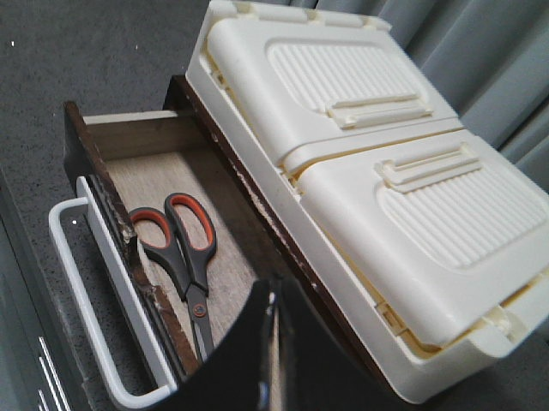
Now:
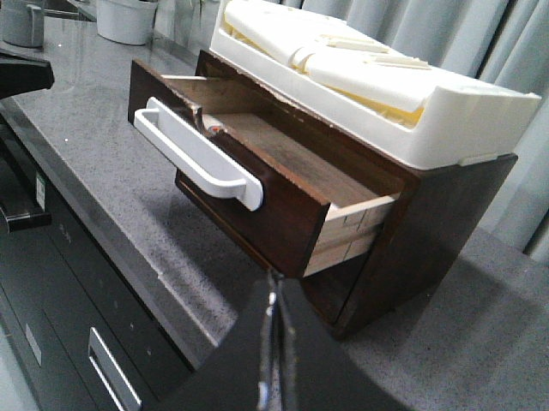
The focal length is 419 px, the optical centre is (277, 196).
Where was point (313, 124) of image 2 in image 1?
[291, 267]
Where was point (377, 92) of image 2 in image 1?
[383, 289]
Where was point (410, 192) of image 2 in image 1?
out of view
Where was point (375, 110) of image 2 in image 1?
[373, 297]
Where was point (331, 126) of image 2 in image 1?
[314, 286]
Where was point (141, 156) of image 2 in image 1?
hidden
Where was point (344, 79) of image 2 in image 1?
[343, 237]
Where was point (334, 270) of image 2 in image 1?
out of view
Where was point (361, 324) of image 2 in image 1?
out of view
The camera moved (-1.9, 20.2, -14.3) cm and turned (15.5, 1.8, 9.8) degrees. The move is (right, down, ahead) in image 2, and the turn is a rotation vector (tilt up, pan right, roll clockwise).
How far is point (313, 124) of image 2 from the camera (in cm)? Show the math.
Match in image 1: (291, 267)
Lens distortion: small
Corrected for the turn = (291, 267) rotated by (-15.5, -1.8, -9.8) degrees = (302, 389)
Disparity in y = 389 - 124 = 265 px
Pixels from centre = 389 - 196 = 193 px
Depth = (focal length * move down - pixels from centre * move ahead) / disparity = (419 * 20.2 - 193 * (-14.3)) / 265 = (8463.8 - (-2759.9)) / 265 = 11223.7 / 265 = 42.4 cm
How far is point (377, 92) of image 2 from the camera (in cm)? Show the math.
Match in image 1: (383, 289)
Lens distortion: small
Corrected for the turn = (383, 289) rotated by (-15.5, -1.8, -9.8) degrees = (405, 396)
Disparity in y = 396 - 92 = 304 px
Pixels from centre = 396 - 196 = 200 px
Depth = (focal length * move down - pixels from centre * move ahead) / disparity = (419 * 20.2 - 200 * (-14.3)) / 304 = (8463.8 - (-2860)) / 304 = 11323.8 / 304 = 37.2 cm
